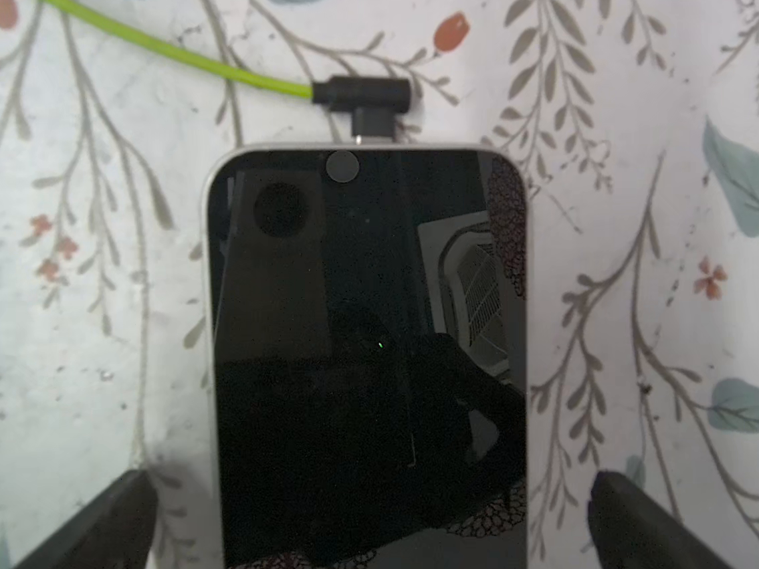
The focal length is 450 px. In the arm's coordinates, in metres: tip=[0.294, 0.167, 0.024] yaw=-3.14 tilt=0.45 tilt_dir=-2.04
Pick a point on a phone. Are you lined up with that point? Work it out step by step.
Phone: pixel (368, 245)
Going straight down, the gripper lands at: (368, 472)
Error right in the picture: about 0.000 m
Error up in the picture: about 0.050 m
Picture right, in the arm's axes = (cos(yaw), sin(yaw)) = (cos(-3.14), sin(-3.14)) = (-1.000, -0.002)
Picture up, in the arm's axes = (-sin(yaw), cos(yaw)) = (0.002, -1.000)
Move = error right * picture right + error up * picture up = 0.000 * (-1.000, -0.002) + 0.050 * (0.002, -1.000) = (0.000, -0.050) m
Goal = tip + move = (0.294, 0.167) + (0.000, -0.050) = (0.294, 0.117) m
Distance to move = sqrt(0.000^2 + (-0.050)^2) = 0.050 m
Lined up (within 0.02 m)? 0.050 >= 0.02, so no
